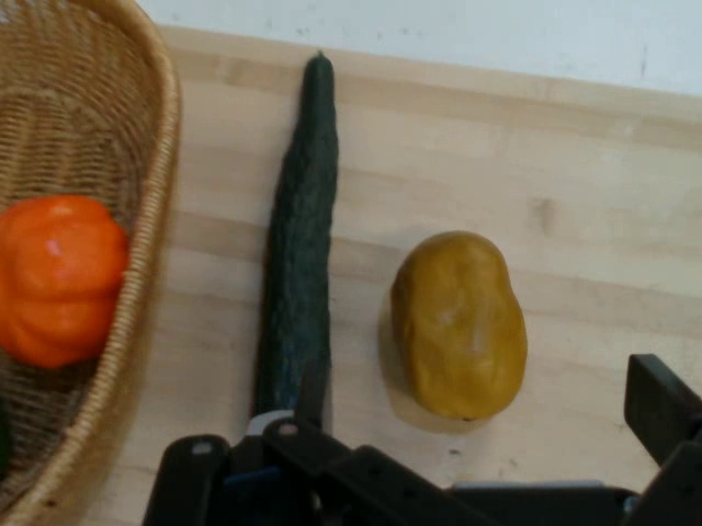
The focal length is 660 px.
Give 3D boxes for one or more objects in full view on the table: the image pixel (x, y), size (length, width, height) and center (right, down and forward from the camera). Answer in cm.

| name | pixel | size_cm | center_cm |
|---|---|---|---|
| yellow potato | [459, 330] | [8.5, 5.6, 5.1] | [4.9, 3.4, 32.0] |
| green cucumber | [295, 319] | [22.1, 3.4, 3.7] | [-2.4, -2.6, 36.1] |

